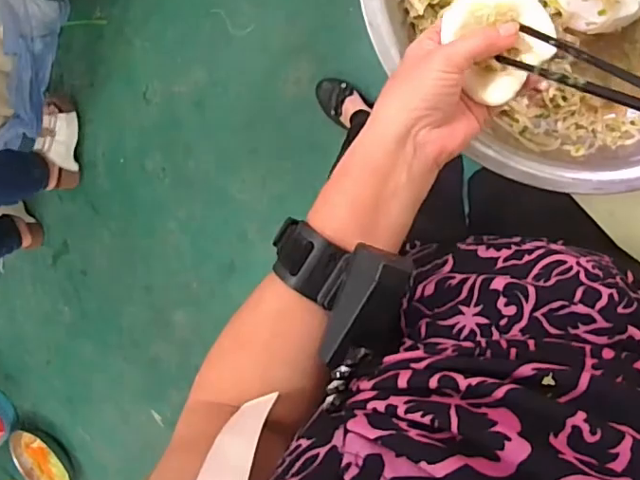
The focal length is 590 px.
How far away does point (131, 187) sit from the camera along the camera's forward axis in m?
1.417

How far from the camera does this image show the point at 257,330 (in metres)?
0.343

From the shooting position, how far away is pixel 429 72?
12.65 inches

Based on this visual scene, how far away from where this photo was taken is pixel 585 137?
41.9cm

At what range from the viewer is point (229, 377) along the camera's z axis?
0.342 metres

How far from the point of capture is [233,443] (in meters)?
0.276

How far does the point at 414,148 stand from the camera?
1.088ft

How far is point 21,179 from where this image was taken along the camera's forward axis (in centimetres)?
130.5
